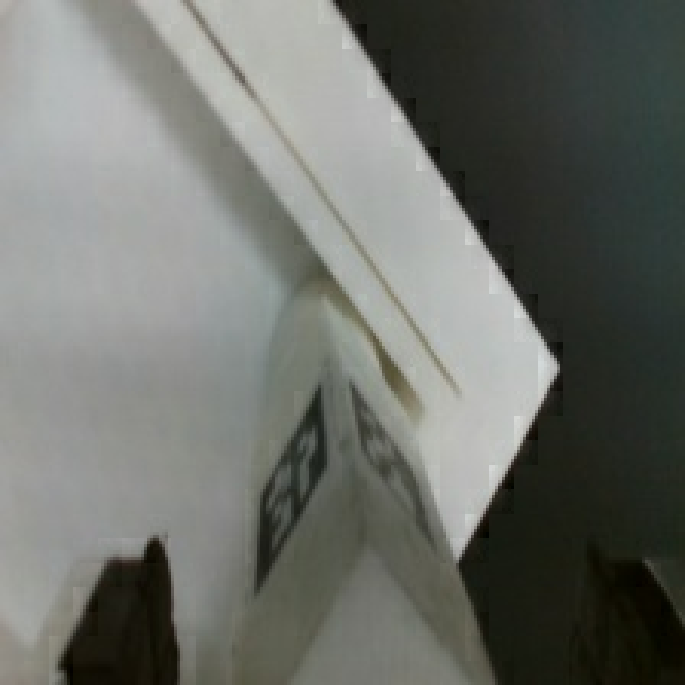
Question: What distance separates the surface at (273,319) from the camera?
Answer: 15.0 centimeters.

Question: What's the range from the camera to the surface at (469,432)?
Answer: 13.8 centimeters.

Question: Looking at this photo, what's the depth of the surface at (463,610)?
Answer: 8.4 centimeters.

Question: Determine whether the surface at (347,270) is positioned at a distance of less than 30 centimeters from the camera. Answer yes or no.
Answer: Yes.

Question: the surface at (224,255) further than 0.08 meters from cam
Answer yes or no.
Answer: Yes.

